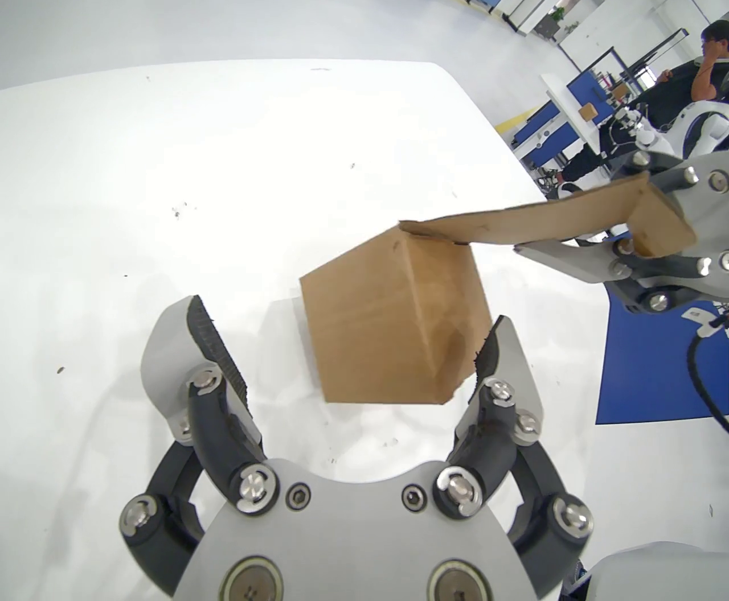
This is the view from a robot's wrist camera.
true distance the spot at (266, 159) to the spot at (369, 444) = 24.2 cm.
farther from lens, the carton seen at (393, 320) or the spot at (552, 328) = The spot at (552, 328).
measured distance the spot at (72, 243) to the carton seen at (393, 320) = 18.2 cm.
